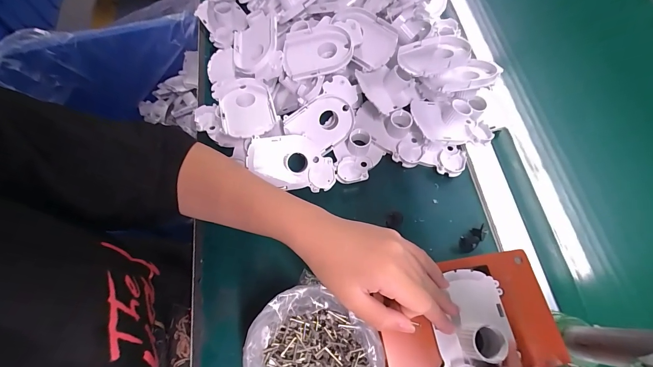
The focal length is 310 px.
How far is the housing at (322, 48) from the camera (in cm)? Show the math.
Endpoints: (283, 48), (353, 48)
True span ~ 8.8 cm
Span in the image = 353 - 283 = 70 px
Depth = focal length * true span / span in the image = 310 * 8.8 / 70 = 39.0 cm
